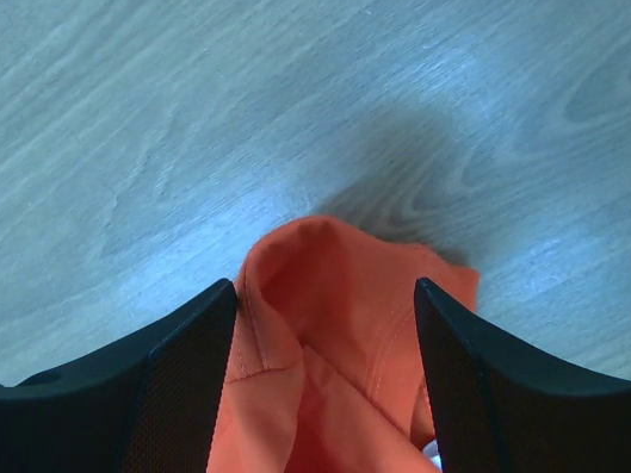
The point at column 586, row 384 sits 66mm from the camera.
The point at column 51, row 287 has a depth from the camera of 233mm.
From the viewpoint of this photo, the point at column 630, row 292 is 179mm away.
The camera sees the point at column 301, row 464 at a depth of 186mm.
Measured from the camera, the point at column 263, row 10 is 187mm away.
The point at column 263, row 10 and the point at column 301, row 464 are 182mm apart.
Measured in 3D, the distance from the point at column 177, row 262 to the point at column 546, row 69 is 174mm.
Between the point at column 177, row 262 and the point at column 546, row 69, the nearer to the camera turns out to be the point at column 546, row 69.
